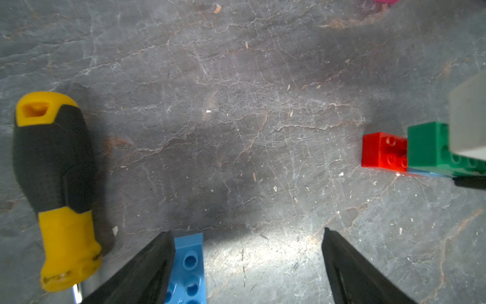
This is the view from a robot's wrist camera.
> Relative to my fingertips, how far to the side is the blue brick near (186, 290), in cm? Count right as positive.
-3.8
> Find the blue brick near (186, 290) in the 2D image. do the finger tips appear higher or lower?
higher
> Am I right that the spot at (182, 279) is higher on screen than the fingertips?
no
